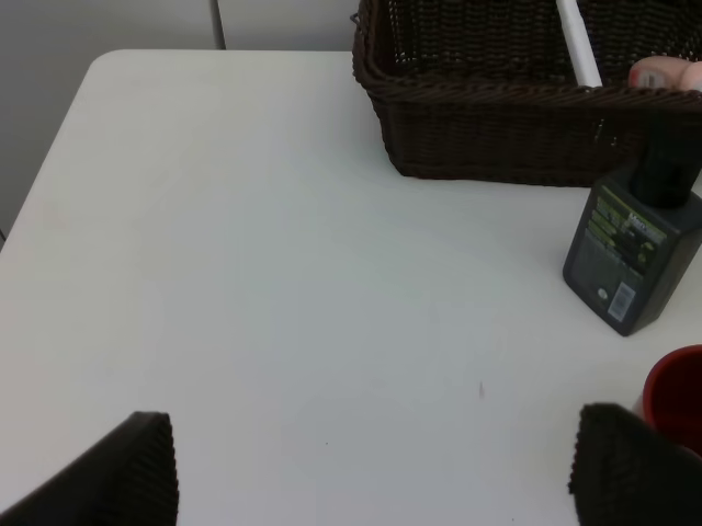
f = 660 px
Q1. Find the left/right offset of the deep dark brown wicker basket near 456,126 relative to the tips of the gripper. In centimetres, please.
A1. right by 7.3

Q2. State the distance between the gripper fingertips and the bottle near 637,240. In centimetres, please.
A2. 32.4

Q3. The red cup near 671,399, relative to the gripper: left side or right side?
A3. right

Q4. how far is the deep dark brown wicker basket near 456,126 in front of gripper along the direction its pointing
In centimetres, please.
A4. 39.7

Q5. fingertips to the red cup near 671,399, forward component along the approach axis only (centimetres)?
A5. 20.7

